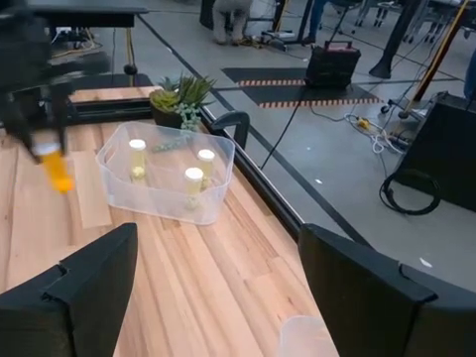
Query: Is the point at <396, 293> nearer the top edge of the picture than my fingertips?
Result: No.
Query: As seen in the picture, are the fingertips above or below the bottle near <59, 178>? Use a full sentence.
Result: In the picture, the fingertips are below the bottle near <59, 178>.
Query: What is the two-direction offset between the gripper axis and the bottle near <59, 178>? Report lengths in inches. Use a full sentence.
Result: To center the bottle near <59, 178> on the tool axis, the gripper moves 6.5 in to the left and 2.9 in down.
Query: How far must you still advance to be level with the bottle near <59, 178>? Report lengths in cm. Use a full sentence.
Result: Measured along the approach axis, the fingertips are short of the bottle near <59, 178> by 25.6 cm.
